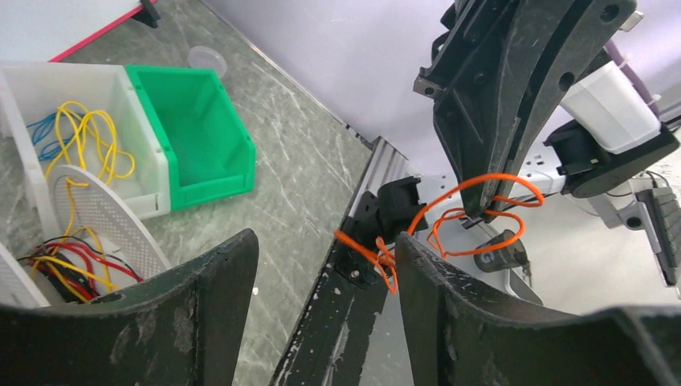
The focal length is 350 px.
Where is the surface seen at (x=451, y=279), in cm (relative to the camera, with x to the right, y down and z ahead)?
(3.0, 2.2, 9.1)

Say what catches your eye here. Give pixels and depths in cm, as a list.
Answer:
- white bin (146, 153): 40.1 cm
- green bin (201, 129): 53.5 cm

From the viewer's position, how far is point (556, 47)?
167 mm

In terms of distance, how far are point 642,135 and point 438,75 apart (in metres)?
0.319

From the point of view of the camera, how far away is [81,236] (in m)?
0.276

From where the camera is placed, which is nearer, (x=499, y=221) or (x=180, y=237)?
(x=180, y=237)

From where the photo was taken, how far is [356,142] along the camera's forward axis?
2.515 feet

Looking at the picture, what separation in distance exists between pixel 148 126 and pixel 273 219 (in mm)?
217

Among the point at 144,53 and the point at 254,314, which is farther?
the point at 144,53

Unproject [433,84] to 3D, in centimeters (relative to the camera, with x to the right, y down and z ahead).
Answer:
(6.1, -7.1, 22.4)

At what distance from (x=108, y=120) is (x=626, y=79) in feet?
1.880

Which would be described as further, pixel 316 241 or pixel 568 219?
pixel 568 219

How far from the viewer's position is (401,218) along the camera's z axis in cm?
51.3

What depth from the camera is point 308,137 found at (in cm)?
67.9

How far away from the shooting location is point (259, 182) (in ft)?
1.825

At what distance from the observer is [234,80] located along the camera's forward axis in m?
0.632

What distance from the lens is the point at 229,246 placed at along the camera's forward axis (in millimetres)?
118

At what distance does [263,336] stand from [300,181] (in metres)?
0.267
